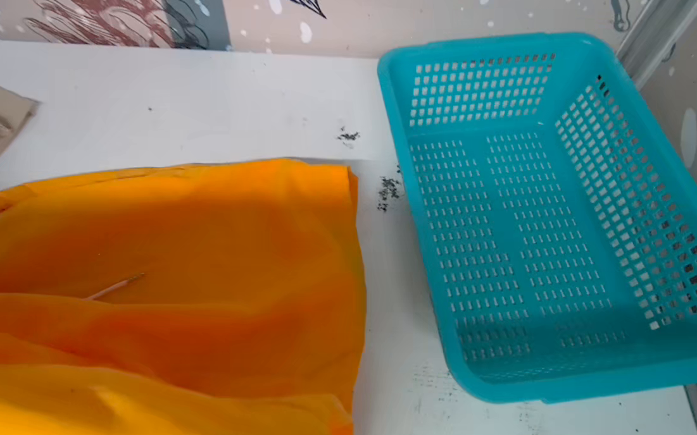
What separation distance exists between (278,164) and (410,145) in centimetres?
16.7

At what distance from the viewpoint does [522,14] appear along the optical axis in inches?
23.03

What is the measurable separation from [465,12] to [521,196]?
25.3 centimetres

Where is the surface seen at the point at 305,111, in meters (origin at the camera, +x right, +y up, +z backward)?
(-0.059, 0.132, -0.569)

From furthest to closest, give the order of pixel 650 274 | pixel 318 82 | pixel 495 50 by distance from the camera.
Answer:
pixel 318 82 > pixel 495 50 > pixel 650 274

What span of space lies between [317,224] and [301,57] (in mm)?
272

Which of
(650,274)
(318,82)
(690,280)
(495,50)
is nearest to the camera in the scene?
(690,280)

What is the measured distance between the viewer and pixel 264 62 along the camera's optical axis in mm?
611

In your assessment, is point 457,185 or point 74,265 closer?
point 74,265

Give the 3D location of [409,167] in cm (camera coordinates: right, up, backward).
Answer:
(5.5, 4.3, -39.8)

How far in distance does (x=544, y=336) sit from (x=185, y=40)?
602mm

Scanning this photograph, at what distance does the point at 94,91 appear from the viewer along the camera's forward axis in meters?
0.57

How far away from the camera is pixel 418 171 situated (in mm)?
526

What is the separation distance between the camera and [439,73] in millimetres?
498

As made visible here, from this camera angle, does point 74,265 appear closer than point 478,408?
No

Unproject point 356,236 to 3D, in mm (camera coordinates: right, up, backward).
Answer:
(7, -19, -467)

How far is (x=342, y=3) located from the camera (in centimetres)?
58.1

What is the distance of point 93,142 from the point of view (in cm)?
53.2

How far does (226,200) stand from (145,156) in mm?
129

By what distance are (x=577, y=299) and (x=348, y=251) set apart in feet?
0.79

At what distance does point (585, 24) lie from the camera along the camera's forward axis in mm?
591

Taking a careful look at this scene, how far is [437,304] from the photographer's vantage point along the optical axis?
34.1 cm

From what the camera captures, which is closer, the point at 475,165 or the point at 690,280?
the point at 690,280
